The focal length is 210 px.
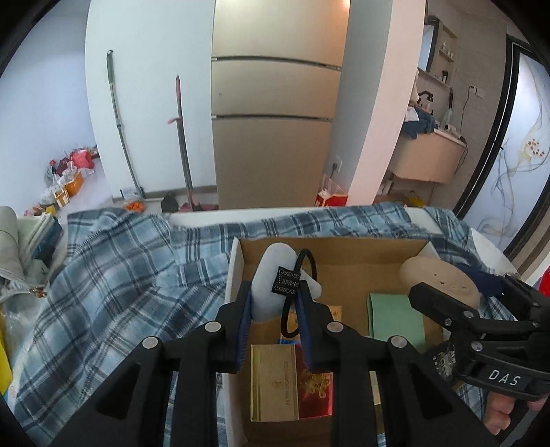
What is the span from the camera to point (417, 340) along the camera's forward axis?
16.4cm

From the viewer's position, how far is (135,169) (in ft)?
4.16

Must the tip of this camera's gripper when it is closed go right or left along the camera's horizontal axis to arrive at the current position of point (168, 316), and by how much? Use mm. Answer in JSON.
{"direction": "left", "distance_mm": 98}

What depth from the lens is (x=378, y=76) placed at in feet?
2.47

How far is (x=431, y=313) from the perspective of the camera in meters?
0.10

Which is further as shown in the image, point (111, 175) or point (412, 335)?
point (111, 175)

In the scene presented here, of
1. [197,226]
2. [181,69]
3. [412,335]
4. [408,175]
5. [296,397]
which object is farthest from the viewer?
[408,175]

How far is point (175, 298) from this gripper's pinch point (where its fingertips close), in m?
0.12

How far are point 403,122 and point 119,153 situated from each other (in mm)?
1899

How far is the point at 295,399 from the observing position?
103 millimetres

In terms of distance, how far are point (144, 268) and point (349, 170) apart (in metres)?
1.24

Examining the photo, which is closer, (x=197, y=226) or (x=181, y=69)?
(x=197, y=226)

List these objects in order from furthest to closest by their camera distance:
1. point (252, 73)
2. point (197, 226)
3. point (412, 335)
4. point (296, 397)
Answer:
point (252, 73)
point (197, 226)
point (412, 335)
point (296, 397)

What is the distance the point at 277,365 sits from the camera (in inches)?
4.68

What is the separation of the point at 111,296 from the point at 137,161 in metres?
1.48

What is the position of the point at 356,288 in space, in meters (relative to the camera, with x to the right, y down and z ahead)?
(0.090, 0.062, 0.215)

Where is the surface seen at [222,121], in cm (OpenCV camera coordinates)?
(-20.9, -44.5, 75.0)

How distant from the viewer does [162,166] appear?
4.348 feet

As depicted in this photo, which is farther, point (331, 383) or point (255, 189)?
point (255, 189)

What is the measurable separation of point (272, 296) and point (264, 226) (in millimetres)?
174

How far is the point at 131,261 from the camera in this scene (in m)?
0.19

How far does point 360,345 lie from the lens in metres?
0.06

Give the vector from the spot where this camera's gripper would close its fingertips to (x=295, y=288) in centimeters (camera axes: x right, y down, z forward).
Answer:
(1.1, -0.5, -2.0)

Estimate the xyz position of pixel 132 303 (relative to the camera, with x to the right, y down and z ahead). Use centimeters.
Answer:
(-13.7, 6.9, 16.2)

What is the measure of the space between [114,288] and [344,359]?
0.21 m

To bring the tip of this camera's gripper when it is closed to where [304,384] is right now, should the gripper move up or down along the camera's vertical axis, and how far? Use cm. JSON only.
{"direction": "down", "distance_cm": 6.4}

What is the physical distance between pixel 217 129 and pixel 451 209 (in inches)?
79.93
